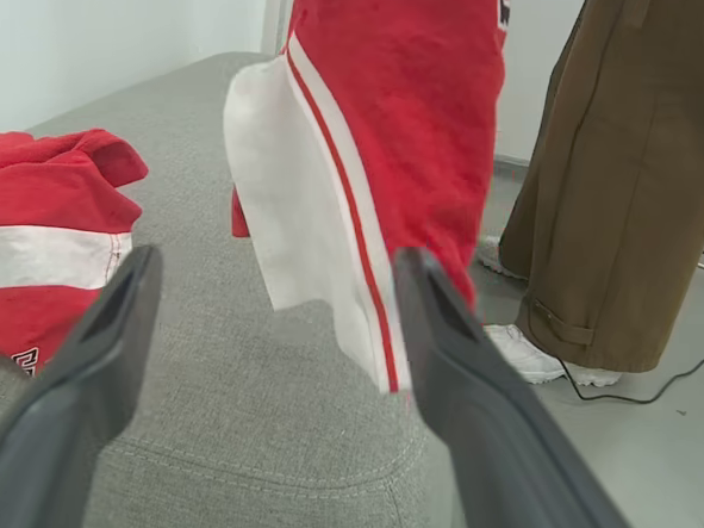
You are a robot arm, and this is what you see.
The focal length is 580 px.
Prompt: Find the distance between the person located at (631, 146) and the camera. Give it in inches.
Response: 28.8 inches.

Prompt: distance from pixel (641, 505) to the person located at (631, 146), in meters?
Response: 0.485 meters.

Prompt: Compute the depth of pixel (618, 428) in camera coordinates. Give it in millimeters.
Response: 958 millimeters.

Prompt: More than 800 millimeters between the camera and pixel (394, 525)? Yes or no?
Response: No.

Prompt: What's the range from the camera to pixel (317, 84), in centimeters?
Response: 23.3 centimeters.

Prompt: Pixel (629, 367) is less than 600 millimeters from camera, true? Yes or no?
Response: No.

